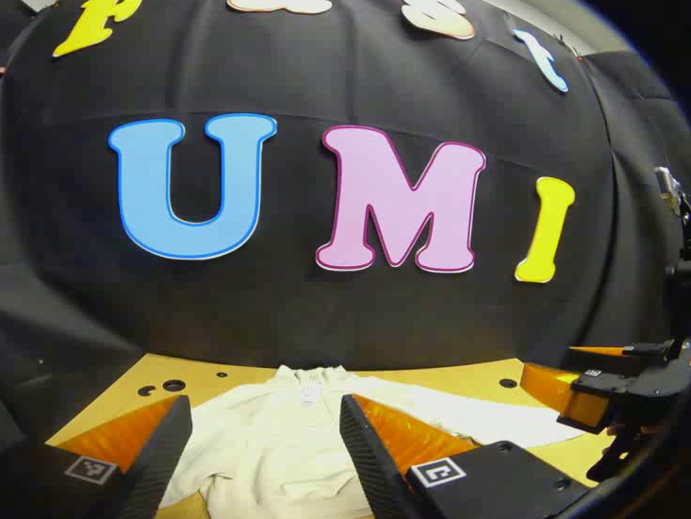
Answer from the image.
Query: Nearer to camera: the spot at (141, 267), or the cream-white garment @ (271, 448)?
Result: the cream-white garment @ (271, 448)
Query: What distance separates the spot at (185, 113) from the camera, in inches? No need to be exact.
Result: 18 in
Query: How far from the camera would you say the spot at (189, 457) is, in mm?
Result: 350 mm
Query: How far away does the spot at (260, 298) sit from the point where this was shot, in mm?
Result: 628 mm
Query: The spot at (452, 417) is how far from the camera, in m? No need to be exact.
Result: 0.55 m
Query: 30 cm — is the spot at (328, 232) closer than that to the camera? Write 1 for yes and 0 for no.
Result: 0
